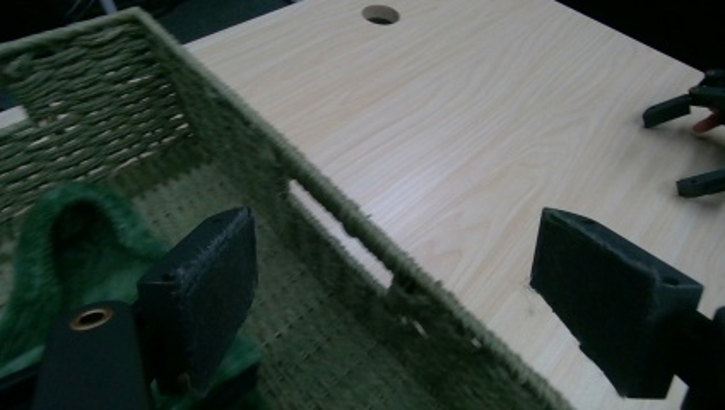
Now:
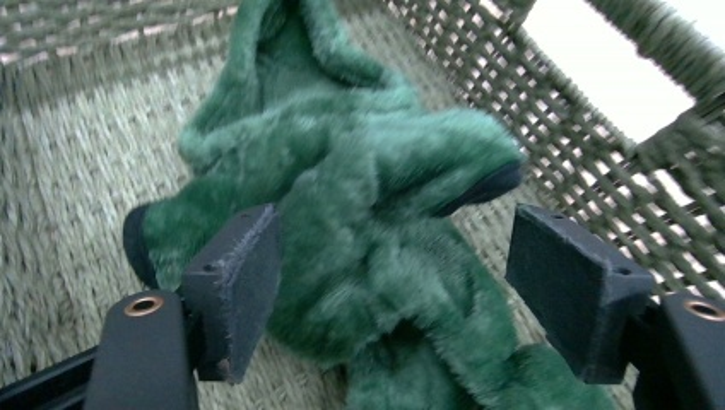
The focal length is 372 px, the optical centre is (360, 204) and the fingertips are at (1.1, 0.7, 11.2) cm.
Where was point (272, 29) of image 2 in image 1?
[77, 227]
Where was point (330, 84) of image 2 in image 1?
[144, 263]
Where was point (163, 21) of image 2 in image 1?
out of view
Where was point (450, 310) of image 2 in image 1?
out of view
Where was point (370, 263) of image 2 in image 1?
out of view
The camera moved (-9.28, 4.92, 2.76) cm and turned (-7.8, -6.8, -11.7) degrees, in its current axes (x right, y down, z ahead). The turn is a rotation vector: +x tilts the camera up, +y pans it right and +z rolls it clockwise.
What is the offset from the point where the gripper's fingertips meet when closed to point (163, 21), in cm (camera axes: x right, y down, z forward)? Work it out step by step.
Match in image 1: out of view, so can't triangulate
Depth by eye ≈ 24.4 cm
Right of the camera ≈ -13.1 cm
Down from the camera ≈ -12.2 cm
Offset = (right, down, depth) - fingertips = (-13.1, -12.2, 24.4) - (1.1, 0.7, 11.2) = (-14.2, -12.9, 13.2) cm
Would closing now pinch that exact spot? no
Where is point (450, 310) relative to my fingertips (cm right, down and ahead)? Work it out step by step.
Match in image 1: out of view, so can't triangulate
Depth by eye ≈ 14.9 cm
Right of the camera = (x - centre x) * depth / focal length = (450 - 360) * 14.9 / 372 = 3.6 cm
Down from the camera = (y - centre y) * depth / focal length = (310 - 204) * 14.9 / 372 = 4.2 cm
Offset = (right, down, depth) - fingertips = (3.6, 4.2, 14.9) - (1.1, 0.7, 11.2) = (2.5, 3.5, 3.7) cm
Would closing now pinch that exact spot? no
